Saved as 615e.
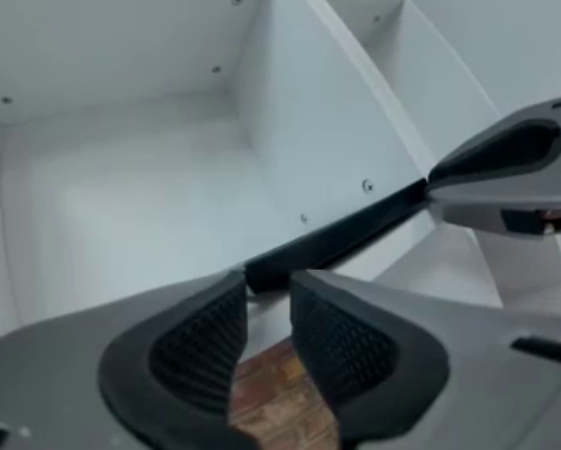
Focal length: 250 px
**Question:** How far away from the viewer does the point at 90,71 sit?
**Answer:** 23.7 cm from the camera.

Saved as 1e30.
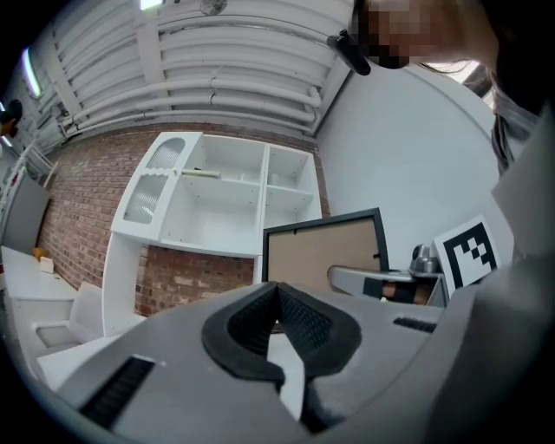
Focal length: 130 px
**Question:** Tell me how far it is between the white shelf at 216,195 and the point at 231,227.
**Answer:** Straight line: 20.7 cm.

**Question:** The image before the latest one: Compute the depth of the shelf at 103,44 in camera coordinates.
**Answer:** The camera is 21.0 cm from the shelf at 103,44.

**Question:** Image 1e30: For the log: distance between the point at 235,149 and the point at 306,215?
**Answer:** roughly 61.1 cm

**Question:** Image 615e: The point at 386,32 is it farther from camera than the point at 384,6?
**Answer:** Yes

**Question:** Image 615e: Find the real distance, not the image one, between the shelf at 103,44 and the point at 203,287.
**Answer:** Around 31.0 cm.

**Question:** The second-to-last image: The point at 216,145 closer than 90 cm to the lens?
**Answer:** Yes

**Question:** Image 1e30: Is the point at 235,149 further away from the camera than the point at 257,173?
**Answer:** No

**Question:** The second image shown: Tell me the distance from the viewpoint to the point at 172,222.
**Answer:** 49.8 cm.

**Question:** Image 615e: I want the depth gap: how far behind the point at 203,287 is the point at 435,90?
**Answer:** The point at 435,90 sits 26.7 cm further back.

